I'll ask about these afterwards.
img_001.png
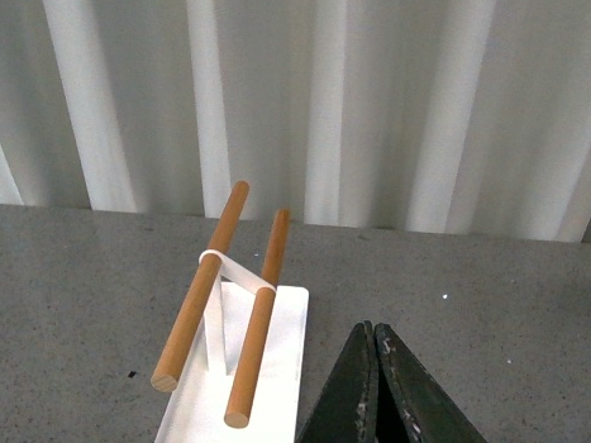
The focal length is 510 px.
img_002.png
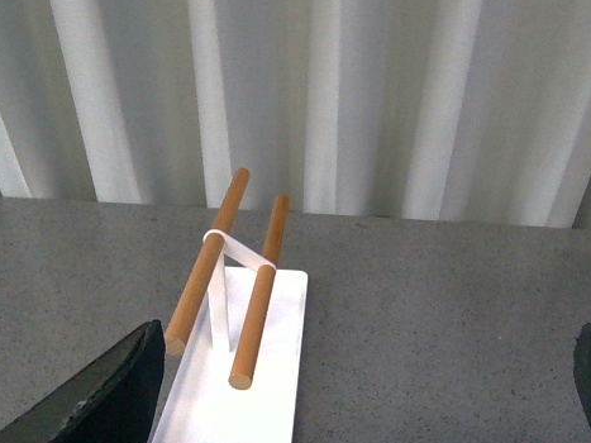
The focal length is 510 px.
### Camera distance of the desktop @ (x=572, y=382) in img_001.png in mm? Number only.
459

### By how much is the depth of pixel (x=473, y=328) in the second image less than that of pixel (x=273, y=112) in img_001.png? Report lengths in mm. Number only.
121

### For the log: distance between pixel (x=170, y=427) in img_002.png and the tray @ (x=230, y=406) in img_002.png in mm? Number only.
51

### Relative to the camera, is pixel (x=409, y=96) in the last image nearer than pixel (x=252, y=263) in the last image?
No.

